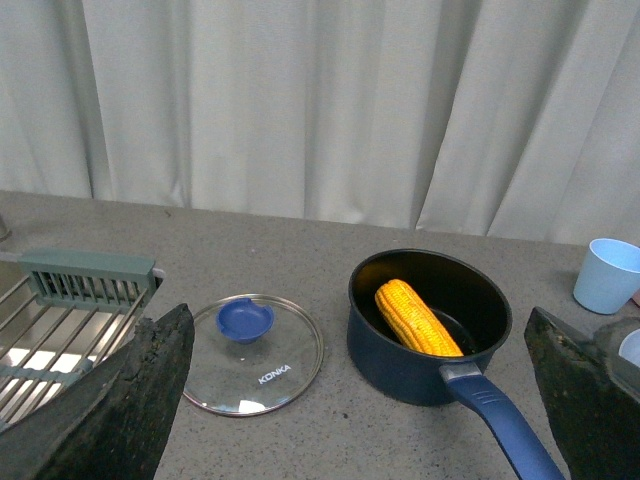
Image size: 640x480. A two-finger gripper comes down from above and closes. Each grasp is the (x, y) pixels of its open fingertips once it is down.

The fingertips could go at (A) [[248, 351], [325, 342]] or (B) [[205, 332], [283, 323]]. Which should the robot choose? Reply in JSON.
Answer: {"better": "B", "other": "finger_hits_object"}

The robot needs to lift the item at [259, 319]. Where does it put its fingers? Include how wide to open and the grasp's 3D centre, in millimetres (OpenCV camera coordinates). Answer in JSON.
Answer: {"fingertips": [[207, 342], [284, 334]], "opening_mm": 84, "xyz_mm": [-81, 102, 441]}

